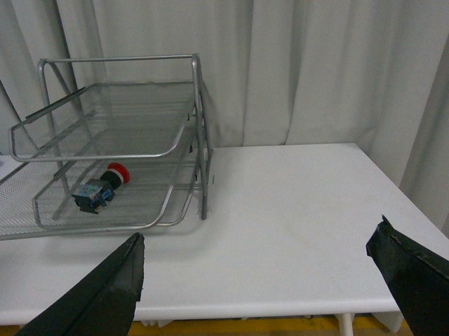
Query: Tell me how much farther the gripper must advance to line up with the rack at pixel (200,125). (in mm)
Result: 388 mm
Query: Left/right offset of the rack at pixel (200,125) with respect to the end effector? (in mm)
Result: Left: 52 mm
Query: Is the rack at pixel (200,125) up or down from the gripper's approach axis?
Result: Down
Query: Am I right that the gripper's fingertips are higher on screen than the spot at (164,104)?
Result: No
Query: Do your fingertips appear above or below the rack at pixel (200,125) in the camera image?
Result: Below
